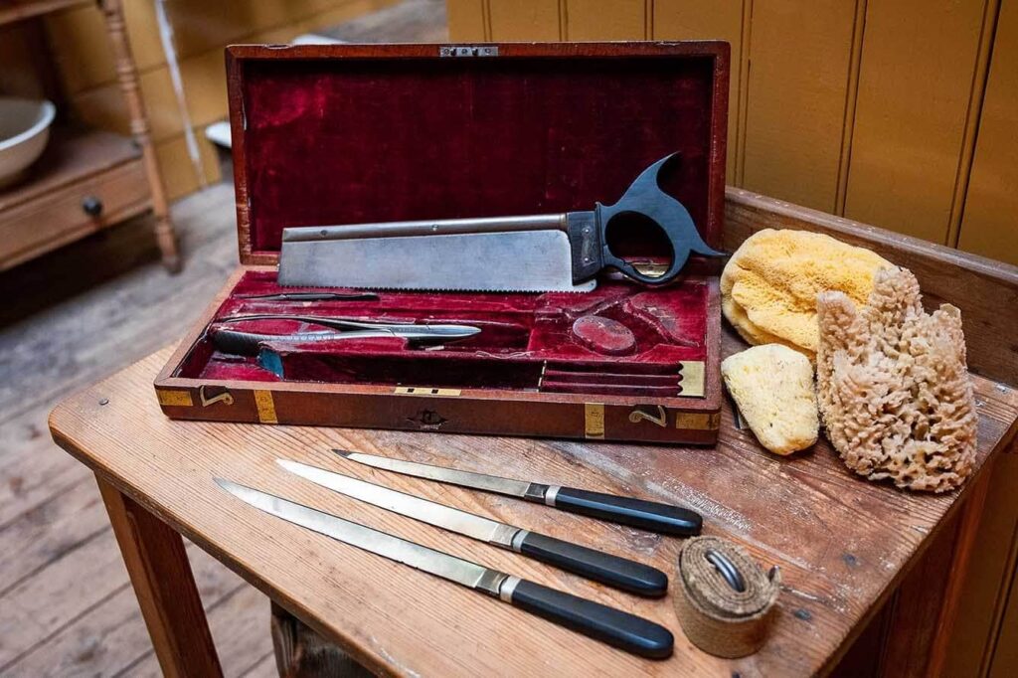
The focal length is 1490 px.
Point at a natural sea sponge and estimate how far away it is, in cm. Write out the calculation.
Position in the image: (896, 386)
Opposite edges: (878, 273), (931, 490)
Span in the image = sqrt((931 - 878)^2 + (490 - 273)^2) = 223 px
Actual span ≈ 14.7 cm
Distance = focal length * actual span / span in the image = 1490 * 14.7 / 223 = 98.2 cm
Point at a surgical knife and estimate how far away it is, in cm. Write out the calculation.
Position in the image: (475, 576)
Opposite edges: (219, 485), (671, 648)
Span in the image = sqrt((671 - 219)^2 + (648 - 485)^2) = 480 px
Actual span ≈ 30.3 cm
Distance = focal length * actual span / span in the image = 1490 * 30.3 / 480 = 94.1 cm
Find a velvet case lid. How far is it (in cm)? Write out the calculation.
Position in the image: (467, 130)
Opposite edges: (236, 142), (724, 118)
Span in the image = sqrt((724 - 236)^2 + (142 - 118)^2) = 489 px
Actual span ≈ 38.8 cm
Distance = focal length * actual span / span in the image = 1490 * 38.8 / 489 = 118.2 cm
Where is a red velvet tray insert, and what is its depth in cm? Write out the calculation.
Position in the image: (483, 356)
Opposite edges: (191, 352), (704, 336)
Span in the image = sqrt((704 - 191)^2 + (352 - 336)^2) = 513 px
Actual span ≈ 38.0 cm
Distance = focal length * actual span / span in the image = 1490 * 38.0 / 513 = 110.4 cm
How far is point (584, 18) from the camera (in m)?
1.303
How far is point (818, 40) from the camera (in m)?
1.150
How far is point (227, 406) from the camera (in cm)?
108.0
